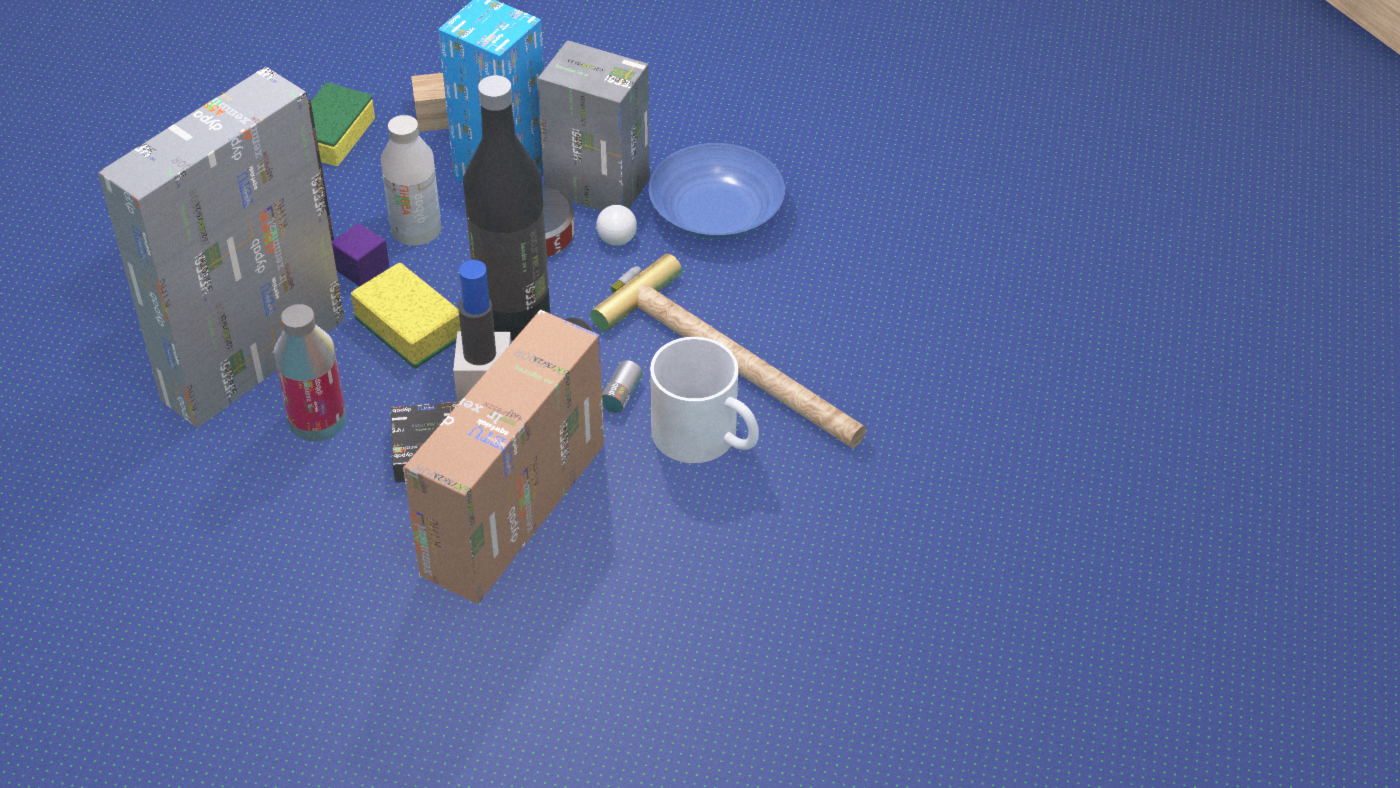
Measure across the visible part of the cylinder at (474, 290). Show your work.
True size ~ 5.4 cm
Endpoints: (471, 260), (477, 314)
Apparent size = sqrt((477 - 471)**2 + (314 - 260)**2) = 54 px
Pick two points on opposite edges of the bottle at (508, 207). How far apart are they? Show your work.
True size ~ 7.5 cm
Endpoints: (466, 210), (543, 205)
Apparent size = sqrt((543 - 466)**2 + (210 - 205)**2) = 77 px
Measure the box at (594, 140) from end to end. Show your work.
True size ~ 17.5 cm
Endpoints: (593, 48), (595, 208)
Apparent size = sqrt((595 - 593)**2 + (208 - 48)**2) = 160 px
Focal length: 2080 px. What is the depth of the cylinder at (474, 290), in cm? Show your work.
Depth = focal length * true size / apparent size = 2080 * 5.4 / 54 = 208.0 cm
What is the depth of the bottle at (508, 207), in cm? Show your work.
Depth = focal length * true size / apparent size = 2080 * 7.5 / 77 = 202.6 cm
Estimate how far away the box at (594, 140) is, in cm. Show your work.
Depth = focal length * true size / apparent size = 2080 * 17.5 / 160 = 227.5 cm
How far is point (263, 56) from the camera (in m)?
2.418
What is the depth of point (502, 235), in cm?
200.7
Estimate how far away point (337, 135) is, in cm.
227.2
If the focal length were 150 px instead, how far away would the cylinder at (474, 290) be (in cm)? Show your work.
Depth = focal length * true size / apparent size = 150 * 5.4 / 54 = 15.0 cm
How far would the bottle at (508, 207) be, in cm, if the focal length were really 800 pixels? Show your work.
Depth = focal length * true size / apparent size = 800 * 7.5 / 77 = 77.9 cm
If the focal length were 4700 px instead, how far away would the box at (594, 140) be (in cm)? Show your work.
Depth = focal length * true size / apparent size = 4700 * 17.5 / 160 = 514.1 cm
